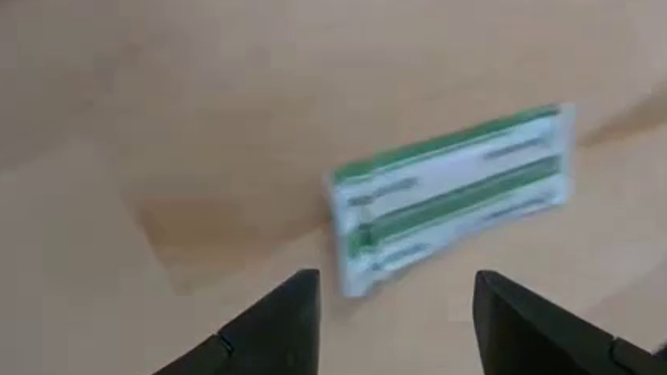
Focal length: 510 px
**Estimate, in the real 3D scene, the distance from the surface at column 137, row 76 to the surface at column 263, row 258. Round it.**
2 in

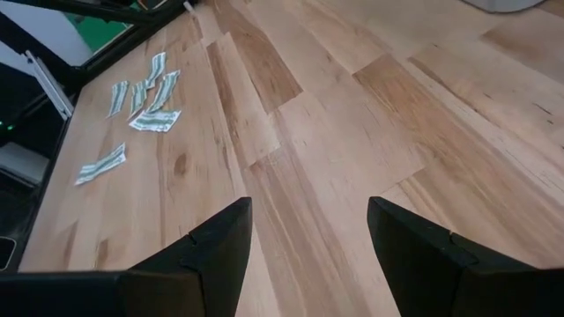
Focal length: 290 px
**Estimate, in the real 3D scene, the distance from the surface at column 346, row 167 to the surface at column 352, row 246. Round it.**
2 in

